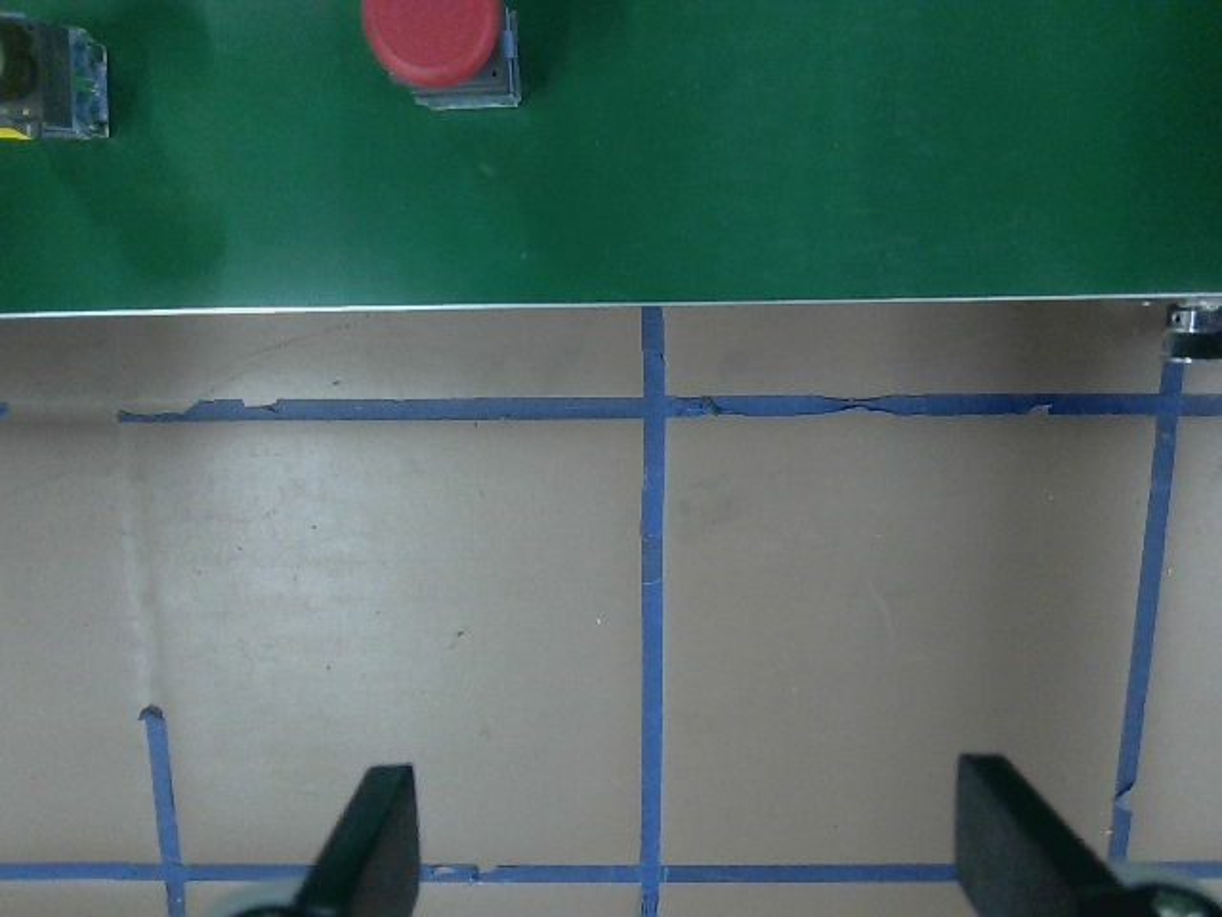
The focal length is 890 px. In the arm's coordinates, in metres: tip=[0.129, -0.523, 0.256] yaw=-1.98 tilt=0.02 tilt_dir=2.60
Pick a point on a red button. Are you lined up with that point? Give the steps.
Red button: at (434, 42)
Going straight down, the gripper lands at: (646, 518)
Offset right in the image ≈ -0.062 m
Offset up in the image ≈ 0.171 m
Image right, in the arm's axes = (cos(yaw), sin(yaw)) = (cos(-1.98), sin(-1.98)) = (-0.398, -0.917)
Image up, in the arm's axes = (-sin(yaw), cos(yaw)) = (0.917, -0.398)
Move = offset right × image right + offset up × image up = -0.062 × (-0.398, -0.917) + 0.171 × (0.917, -0.398) = (0.181, -0.011) m
Goal = tip + move = (0.129, -0.523) + (0.181, -0.011) = (0.310, -0.534) m
Distance to move = √(0.181² + (-0.011)²) = 0.181 m
Lined up (within 0.02 m)? 0.181 ≥ 0.02, so no
